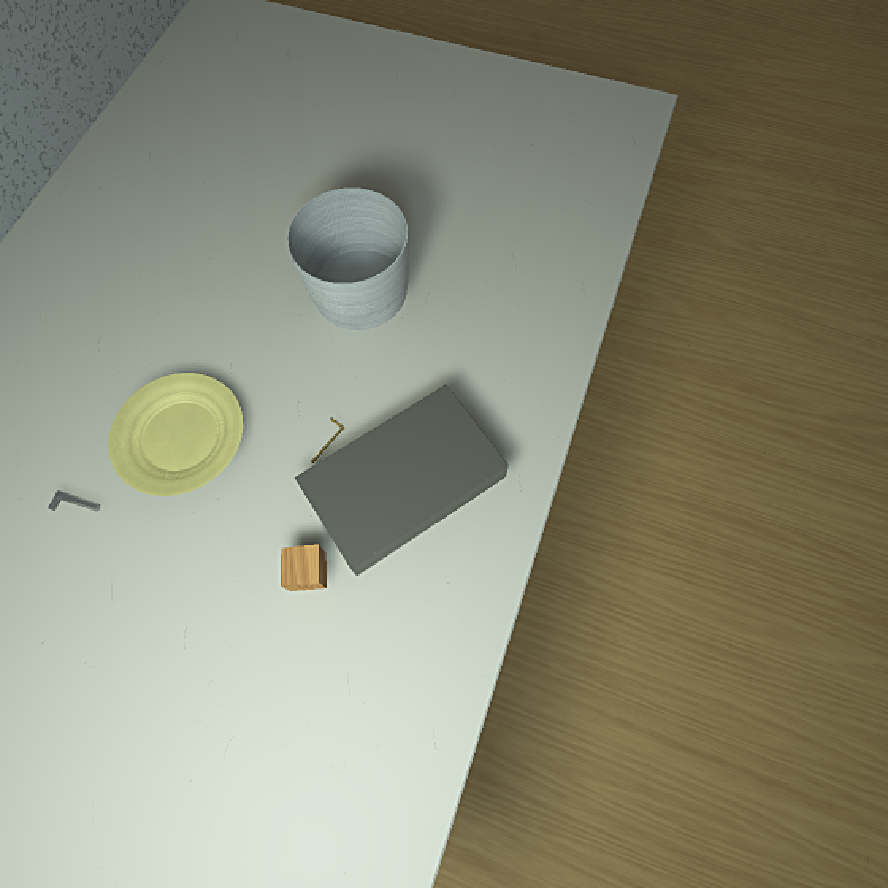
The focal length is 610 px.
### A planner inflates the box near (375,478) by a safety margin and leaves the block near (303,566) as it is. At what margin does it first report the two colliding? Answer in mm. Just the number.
14

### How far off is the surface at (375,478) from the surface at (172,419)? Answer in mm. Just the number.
257

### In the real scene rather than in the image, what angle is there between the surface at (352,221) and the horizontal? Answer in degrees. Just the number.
85

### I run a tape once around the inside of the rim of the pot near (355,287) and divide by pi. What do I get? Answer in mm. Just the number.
130

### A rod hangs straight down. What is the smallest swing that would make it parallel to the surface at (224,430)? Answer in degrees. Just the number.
68

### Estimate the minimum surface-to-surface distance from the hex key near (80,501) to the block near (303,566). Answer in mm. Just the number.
219

